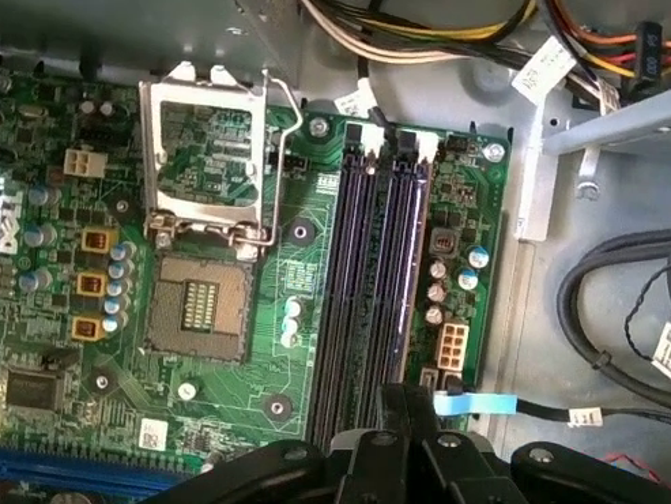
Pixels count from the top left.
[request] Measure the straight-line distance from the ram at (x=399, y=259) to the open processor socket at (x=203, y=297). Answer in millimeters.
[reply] 83 millimetres
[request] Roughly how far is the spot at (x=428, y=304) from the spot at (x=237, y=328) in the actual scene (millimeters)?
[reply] 79 millimetres
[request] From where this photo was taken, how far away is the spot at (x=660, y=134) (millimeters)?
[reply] 165 millimetres
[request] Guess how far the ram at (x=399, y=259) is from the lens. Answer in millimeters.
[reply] 215 millimetres
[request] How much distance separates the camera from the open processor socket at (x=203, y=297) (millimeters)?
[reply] 227 millimetres
